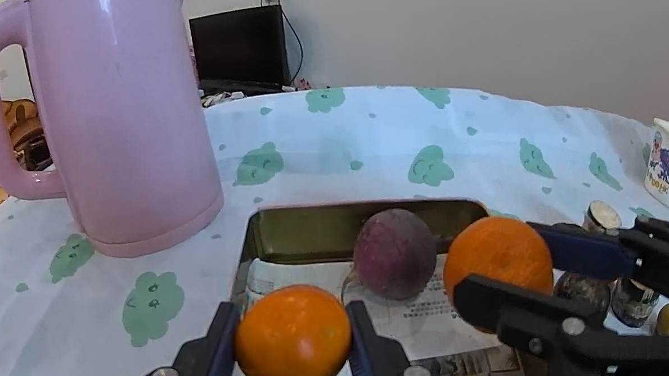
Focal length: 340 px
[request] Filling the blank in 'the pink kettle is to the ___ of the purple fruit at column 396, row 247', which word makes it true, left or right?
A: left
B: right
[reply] A
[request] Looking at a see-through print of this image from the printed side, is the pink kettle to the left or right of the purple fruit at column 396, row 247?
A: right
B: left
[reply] B
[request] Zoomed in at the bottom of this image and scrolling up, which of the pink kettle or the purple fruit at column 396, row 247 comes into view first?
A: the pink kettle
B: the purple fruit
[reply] B
